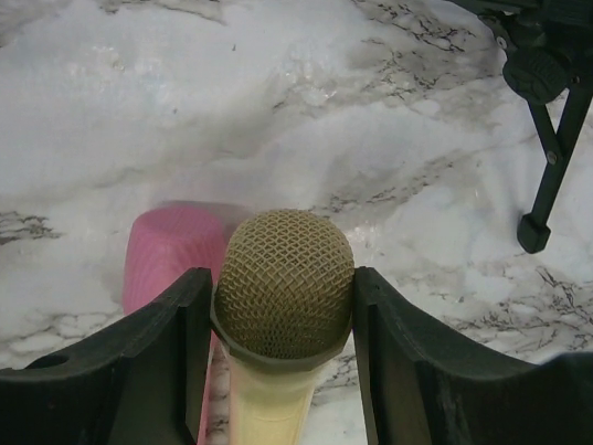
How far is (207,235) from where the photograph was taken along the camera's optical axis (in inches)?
6.88

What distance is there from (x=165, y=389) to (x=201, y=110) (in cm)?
13.3

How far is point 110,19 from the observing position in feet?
0.568

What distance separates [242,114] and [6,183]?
0.107 meters

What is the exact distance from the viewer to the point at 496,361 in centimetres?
6.7

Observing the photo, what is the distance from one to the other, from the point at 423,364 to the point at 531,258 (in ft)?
0.708

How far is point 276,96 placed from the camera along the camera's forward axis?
0.635 ft

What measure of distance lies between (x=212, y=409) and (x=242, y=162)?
144 millimetres

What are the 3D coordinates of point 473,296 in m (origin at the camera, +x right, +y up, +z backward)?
(0.102, -0.043, -0.249)

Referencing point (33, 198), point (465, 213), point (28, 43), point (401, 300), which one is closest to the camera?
point (401, 300)

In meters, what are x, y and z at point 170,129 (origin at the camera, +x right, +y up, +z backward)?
(-0.055, 0.041, -0.191)

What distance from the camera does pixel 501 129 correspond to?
0.708 feet

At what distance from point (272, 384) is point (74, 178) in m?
0.127

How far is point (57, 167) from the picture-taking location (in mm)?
189

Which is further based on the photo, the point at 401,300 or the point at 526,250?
the point at 526,250

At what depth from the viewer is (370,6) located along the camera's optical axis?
186 mm

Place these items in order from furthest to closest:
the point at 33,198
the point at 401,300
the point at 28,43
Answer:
the point at 33,198 > the point at 28,43 > the point at 401,300

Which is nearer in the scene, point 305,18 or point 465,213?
point 305,18

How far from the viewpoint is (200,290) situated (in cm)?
11.9

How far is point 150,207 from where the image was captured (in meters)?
0.202

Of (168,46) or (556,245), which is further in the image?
(556,245)

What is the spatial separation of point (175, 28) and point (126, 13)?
1.9 cm

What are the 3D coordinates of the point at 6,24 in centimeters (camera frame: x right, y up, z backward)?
(-11.3, 7.7, -16.8)
